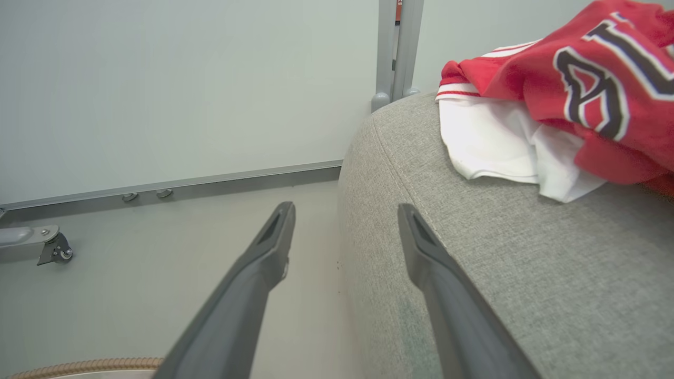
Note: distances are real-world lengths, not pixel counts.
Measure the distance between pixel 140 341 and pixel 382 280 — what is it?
0.469 m

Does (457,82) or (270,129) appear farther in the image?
(270,129)

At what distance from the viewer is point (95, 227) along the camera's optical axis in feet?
2.001

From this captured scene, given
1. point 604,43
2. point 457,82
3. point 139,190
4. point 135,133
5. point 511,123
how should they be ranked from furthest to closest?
point 139,190, point 135,133, point 457,82, point 511,123, point 604,43

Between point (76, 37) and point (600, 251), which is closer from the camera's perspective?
point (600, 251)

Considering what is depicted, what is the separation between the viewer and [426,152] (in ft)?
0.649

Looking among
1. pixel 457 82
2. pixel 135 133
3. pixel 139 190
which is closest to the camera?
pixel 457 82

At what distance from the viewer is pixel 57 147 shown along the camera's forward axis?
1.656 feet

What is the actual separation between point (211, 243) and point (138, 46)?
387 mm

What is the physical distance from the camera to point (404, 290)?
156mm

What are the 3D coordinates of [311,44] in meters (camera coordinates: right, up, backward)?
(-0.044, 0.256, -0.457)

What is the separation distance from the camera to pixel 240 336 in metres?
0.062

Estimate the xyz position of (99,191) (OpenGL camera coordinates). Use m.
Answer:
(-0.557, -0.006, -0.590)

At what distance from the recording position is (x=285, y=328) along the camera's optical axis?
0.420 m

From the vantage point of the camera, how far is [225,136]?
0.546 metres

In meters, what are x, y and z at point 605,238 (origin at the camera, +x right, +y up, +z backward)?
(0.126, -0.023, -0.117)

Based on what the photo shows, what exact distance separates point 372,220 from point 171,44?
1.509ft

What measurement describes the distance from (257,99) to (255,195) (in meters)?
0.250

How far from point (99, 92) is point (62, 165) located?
0.217m

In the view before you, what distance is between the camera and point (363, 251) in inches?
8.38

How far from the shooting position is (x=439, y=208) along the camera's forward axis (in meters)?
0.163

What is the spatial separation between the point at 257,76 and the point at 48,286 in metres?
0.601

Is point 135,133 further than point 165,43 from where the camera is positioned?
Yes
